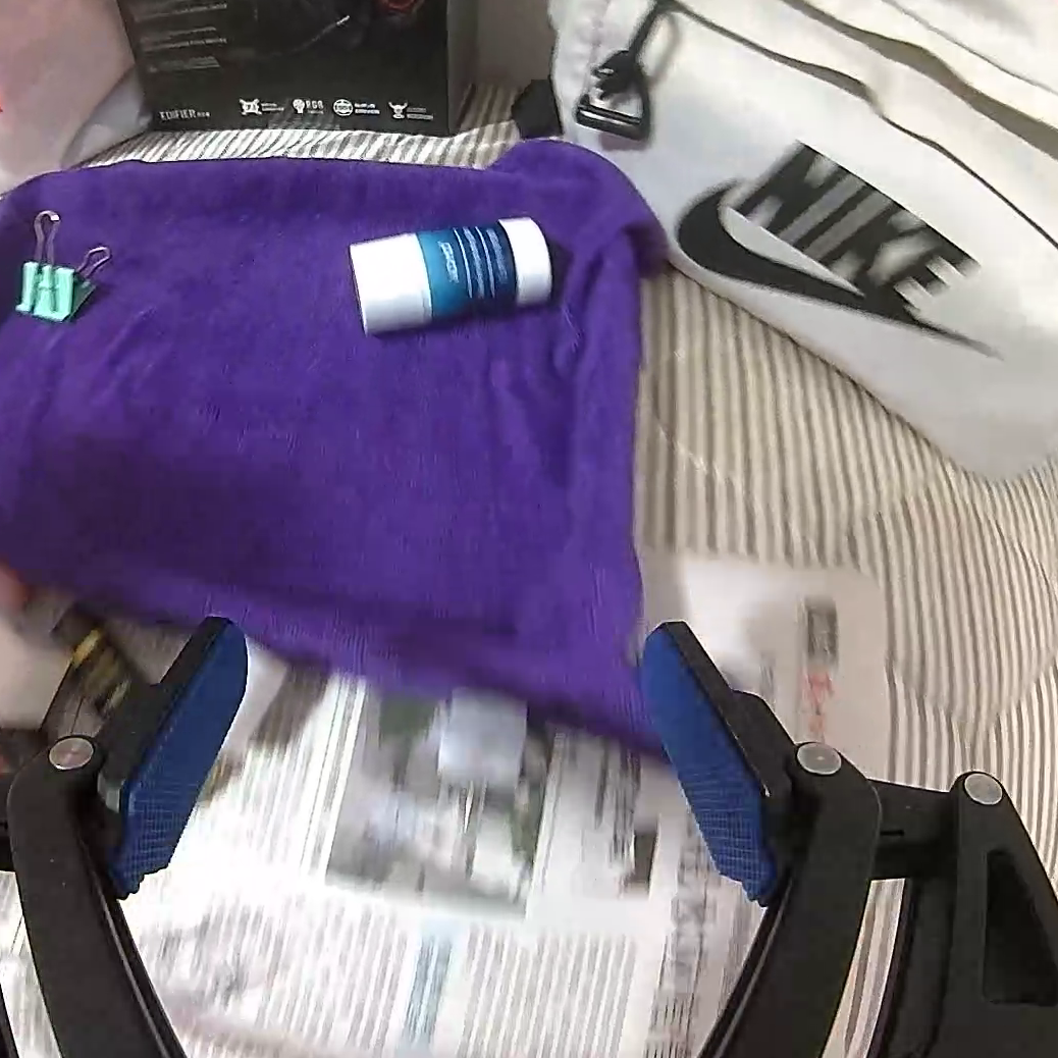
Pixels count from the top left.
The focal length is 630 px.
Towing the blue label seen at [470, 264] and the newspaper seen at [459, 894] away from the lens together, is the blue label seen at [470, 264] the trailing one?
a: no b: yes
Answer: a
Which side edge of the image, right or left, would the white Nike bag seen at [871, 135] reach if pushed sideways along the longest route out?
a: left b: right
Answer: a
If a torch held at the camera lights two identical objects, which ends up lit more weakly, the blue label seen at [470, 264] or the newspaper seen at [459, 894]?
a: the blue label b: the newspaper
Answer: a
